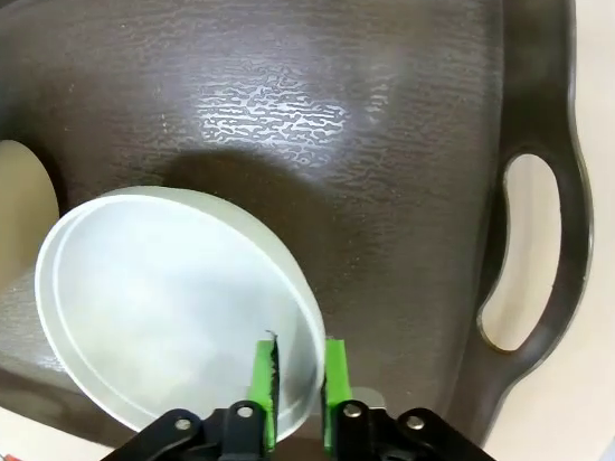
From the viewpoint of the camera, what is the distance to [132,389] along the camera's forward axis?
0.555 feet

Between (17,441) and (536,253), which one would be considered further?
(17,441)

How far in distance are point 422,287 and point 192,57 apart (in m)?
0.132

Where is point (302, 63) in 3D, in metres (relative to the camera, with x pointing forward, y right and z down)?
(0.137, -0.001, -0.060)

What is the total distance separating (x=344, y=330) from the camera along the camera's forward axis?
0.598 ft

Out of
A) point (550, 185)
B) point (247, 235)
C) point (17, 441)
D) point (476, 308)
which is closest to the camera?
point (247, 235)

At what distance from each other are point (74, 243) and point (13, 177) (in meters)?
0.052

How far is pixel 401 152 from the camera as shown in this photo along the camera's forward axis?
14.7 centimetres

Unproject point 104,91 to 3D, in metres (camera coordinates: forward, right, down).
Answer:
(0.150, -0.085, -0.060)

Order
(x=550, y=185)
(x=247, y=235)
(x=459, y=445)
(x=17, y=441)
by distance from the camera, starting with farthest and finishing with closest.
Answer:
(x=17, y=441), (x=550, y=185), (x=247, y=235), (x=459, y=445)

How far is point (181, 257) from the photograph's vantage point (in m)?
0.151

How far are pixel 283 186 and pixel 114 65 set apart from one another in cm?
8.7

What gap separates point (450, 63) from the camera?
130 mm

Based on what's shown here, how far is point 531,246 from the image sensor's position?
0.507 feet

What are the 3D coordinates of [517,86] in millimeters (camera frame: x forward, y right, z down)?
(127, 76, -53)

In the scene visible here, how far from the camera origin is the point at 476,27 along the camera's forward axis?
4.87 inches

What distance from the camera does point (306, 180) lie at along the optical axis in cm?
15.6

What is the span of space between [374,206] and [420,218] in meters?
0.020

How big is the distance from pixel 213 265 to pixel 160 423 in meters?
0.069

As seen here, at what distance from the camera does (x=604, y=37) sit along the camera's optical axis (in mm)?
119

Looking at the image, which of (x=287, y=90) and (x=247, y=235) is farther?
(x=287, y=90)

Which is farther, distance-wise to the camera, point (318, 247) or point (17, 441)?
point (17, 441)

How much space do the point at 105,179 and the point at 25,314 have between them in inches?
5.06
